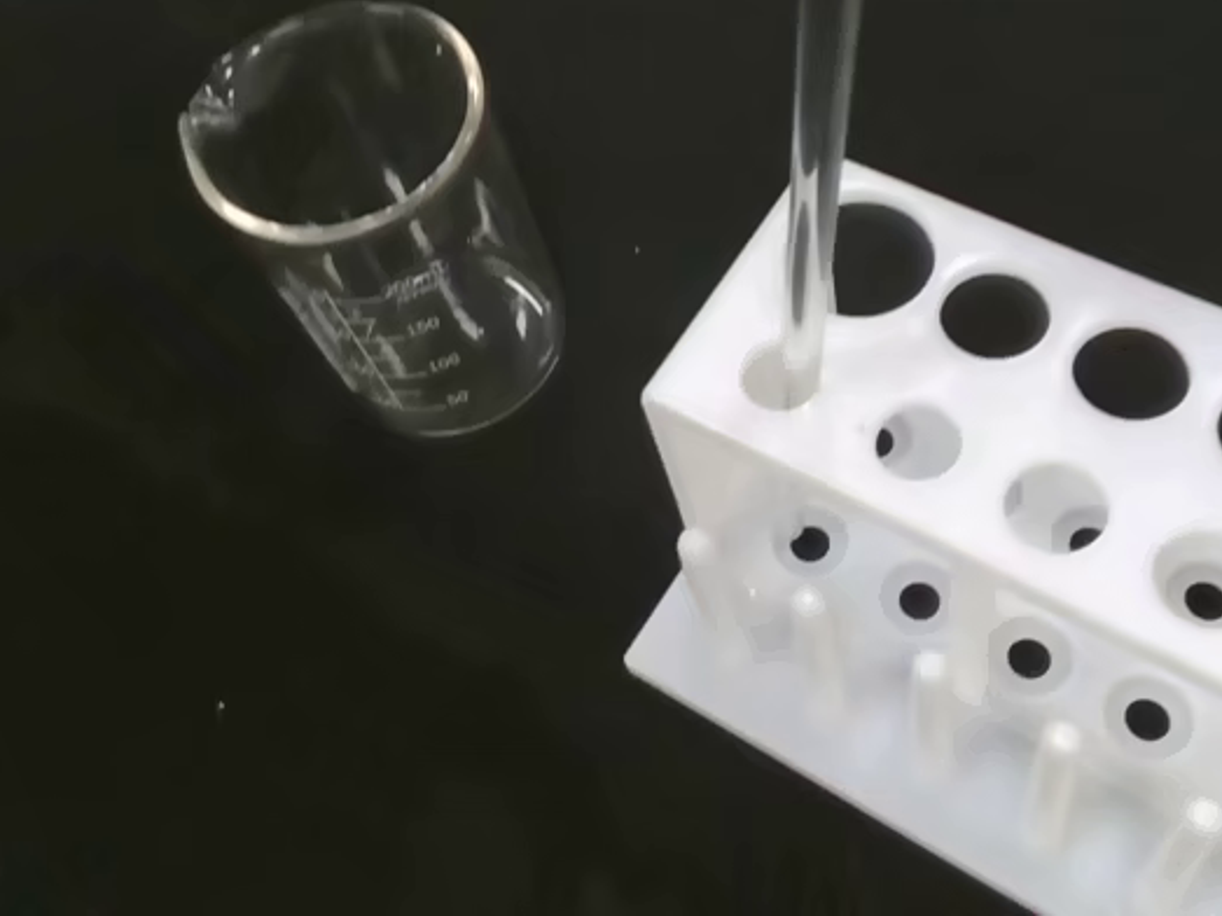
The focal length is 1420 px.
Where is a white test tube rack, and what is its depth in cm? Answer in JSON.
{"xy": [1066, 564], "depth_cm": 25.9}
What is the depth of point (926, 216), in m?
0.302
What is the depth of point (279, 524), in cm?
38.3
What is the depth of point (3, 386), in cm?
41.7
